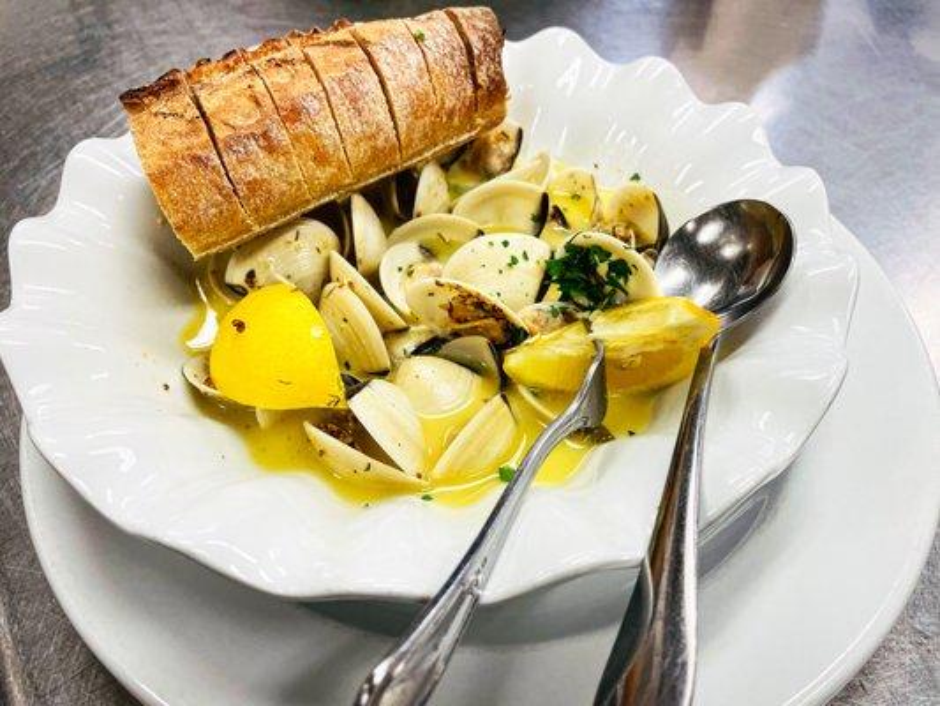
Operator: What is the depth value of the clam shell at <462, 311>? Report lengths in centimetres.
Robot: 46.8 centimetres.
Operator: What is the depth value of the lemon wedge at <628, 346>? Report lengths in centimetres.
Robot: 44.8 centimetres.
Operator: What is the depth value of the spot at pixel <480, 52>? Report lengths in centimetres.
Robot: 52.7 centimetres.
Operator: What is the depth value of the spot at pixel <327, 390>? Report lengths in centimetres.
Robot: 45.2 centimetres.
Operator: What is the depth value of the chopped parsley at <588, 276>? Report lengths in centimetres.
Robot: 47.4 centimetres.
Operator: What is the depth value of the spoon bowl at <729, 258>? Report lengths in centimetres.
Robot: 48.0 centimetres.
